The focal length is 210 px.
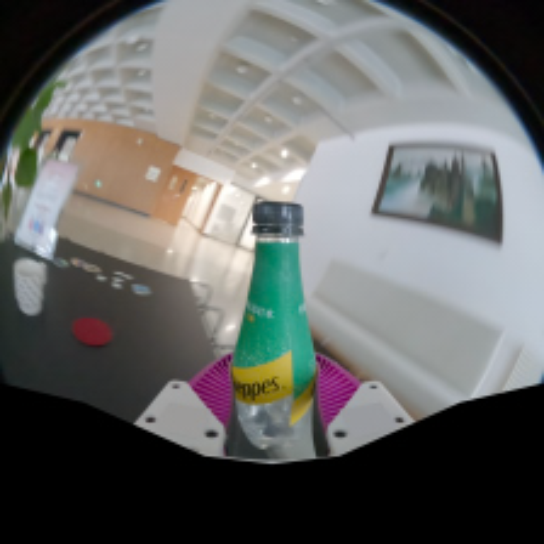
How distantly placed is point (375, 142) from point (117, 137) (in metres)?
7.347

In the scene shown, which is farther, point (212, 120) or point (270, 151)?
point (270, 151)

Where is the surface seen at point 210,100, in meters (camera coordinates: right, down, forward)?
(-1.356, -3.727, 3.328)

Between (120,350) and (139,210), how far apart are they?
272.04 inches

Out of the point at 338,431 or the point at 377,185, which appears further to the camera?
the point at 377,185

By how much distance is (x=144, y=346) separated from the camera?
347 millimetres

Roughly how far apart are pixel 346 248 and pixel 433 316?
4.505ft

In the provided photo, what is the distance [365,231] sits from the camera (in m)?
2.231

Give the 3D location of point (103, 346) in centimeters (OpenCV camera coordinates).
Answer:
(-30.5, 13.5, 27.0)

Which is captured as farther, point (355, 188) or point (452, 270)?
point (355, 188)

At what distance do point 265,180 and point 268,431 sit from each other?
290.15 inches

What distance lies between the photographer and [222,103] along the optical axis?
3.451 meters

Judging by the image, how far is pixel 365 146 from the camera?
2.565 meters

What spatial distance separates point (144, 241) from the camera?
331.6 centimetres

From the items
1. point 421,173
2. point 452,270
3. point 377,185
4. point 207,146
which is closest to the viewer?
point 452,270

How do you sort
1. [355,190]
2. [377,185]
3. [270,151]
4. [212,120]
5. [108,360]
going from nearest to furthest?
[108,360], [377,185], [355,190], [212,120], [270,151]

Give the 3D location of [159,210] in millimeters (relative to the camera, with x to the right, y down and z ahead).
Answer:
(-3633, -1971, 5939)

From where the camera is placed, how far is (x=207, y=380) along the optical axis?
0.102 metres

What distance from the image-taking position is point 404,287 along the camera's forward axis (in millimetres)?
1546

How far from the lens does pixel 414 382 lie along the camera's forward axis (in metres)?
0.787

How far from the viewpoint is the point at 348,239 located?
242.4 centimetres

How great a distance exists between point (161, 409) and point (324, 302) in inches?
90.12
